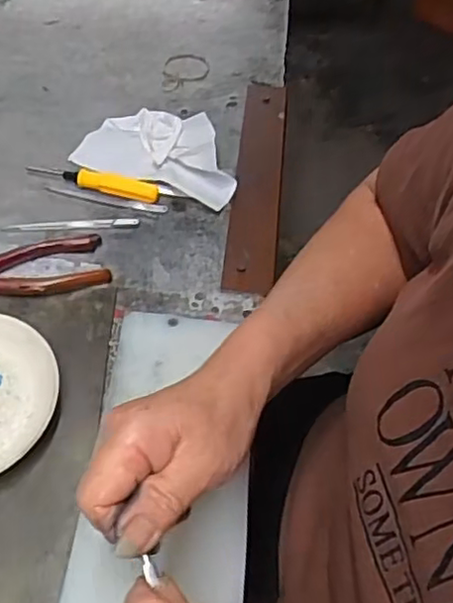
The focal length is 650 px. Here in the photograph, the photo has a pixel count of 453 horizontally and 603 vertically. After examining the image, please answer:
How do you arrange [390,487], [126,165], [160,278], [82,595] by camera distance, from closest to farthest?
1. [390,487]
2. [82,595]
3. [160,278]
4. [126,165]

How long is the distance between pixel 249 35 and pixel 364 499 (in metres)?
0.509

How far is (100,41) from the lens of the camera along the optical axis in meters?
0.661

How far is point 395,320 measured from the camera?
0.328 m

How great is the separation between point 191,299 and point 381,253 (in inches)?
5.60

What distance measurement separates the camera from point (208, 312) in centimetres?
46.1

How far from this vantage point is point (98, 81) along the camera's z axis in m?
0.624

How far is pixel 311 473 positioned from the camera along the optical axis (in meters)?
0.437

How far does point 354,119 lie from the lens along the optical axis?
4.901 ft

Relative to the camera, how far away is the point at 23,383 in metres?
0.415

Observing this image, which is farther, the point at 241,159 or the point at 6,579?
the point at 241,159

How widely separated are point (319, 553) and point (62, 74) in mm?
491

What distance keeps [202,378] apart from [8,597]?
15.9 cm

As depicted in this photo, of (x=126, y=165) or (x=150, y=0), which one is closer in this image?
(x=126, y=165)

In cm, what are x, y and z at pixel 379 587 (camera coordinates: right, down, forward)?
(6.9, 13.0, 30.8)

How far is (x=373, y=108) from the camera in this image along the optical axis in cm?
151.3

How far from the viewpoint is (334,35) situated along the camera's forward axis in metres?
1.601

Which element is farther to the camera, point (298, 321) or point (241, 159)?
point (241, 159)

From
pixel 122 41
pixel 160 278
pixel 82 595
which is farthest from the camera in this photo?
pixel 122 41

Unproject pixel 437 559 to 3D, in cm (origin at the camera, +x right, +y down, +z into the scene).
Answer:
(8.3, 10.2, 26.9)

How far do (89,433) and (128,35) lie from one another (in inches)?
17.68

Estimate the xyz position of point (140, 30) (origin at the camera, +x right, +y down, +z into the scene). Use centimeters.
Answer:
(-9.2, -28.9, 67.4)

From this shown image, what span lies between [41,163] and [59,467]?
27.7cm
